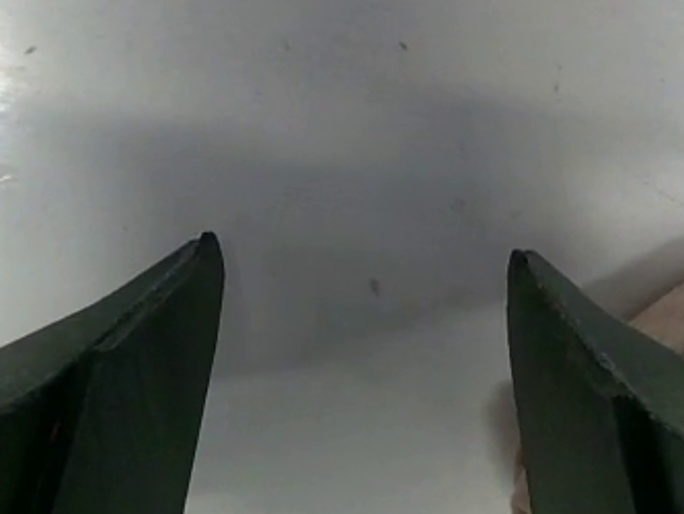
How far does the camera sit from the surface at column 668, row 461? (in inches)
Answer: 2.5 inches
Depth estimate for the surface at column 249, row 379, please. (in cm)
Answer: 17.5 centimeters
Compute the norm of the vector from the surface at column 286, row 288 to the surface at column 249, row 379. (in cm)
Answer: 2.2 centimeters
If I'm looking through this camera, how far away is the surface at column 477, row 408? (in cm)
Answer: 19.4 centimeters
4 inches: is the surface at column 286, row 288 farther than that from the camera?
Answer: yes
